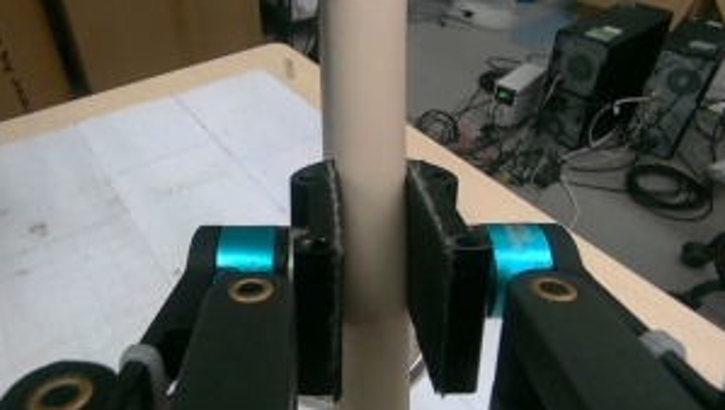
Need the closer of the point at (651, 202) and the point at (413, 3) to the camera.
Closer: the point at (651, 202)
distance from camera to the point at (515, 54)?
The camera is 2.37 metres from the point at (515, 54).
What's the camera-distance offset of the point at (529, 146) beyond the point at (634, 226)?
Around 0.27 metres, I think.
Depth reading at the point at (478, 112)?
The point at (478, 112) sits about 1.97 metres away.
Is the separation between the point at (202, 328) and the camera under 0.081 metres?
Yep
What is the distance between the point at (651, 202) and the point at (634, 226), measured point to point?
About 0.11 metres, straight-line.
